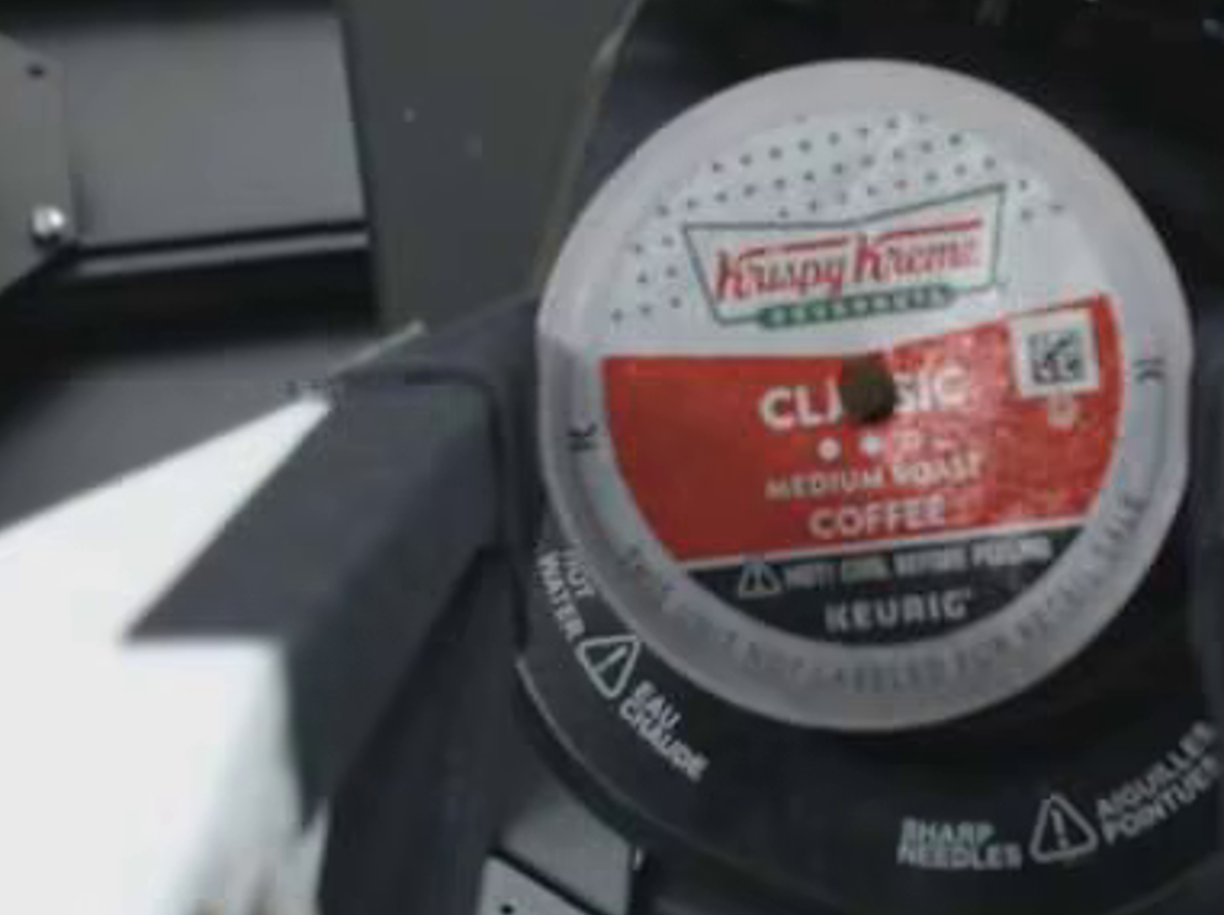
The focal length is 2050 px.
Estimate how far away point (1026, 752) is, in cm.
18.5
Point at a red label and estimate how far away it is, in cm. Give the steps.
Position in the image: (746, 463)
Opposite edges: (620, 467), (1118, 407)
Apparent span = √((1118 − 620)² + (467 − 407)²) = 502 px
Physical span ≈ 2.9 cm
Depth = focal length × physical span / apparent span = 2050 × 2.9 / 502 = 11.8 cm
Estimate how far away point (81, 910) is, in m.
0.06
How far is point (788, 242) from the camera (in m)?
0.12
